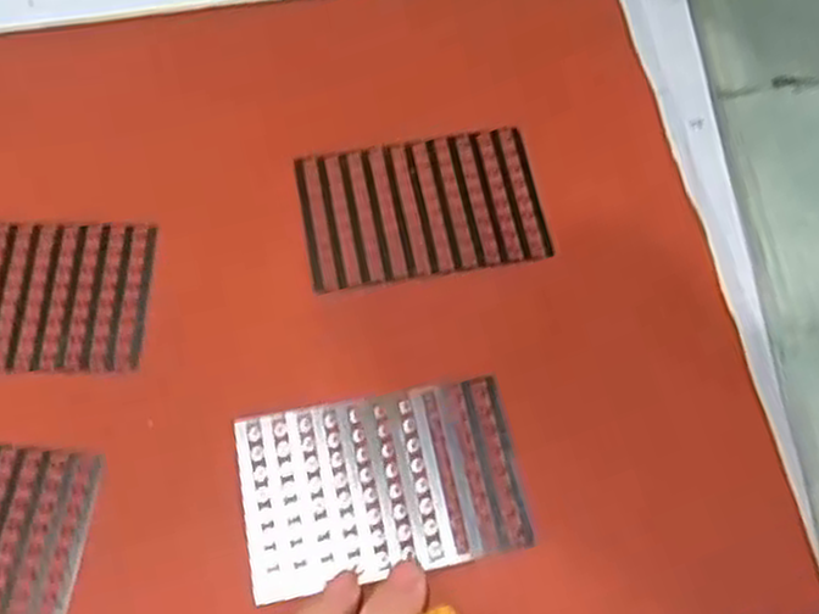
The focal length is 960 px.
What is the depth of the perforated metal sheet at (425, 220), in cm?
34.2
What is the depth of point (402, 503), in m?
0.296
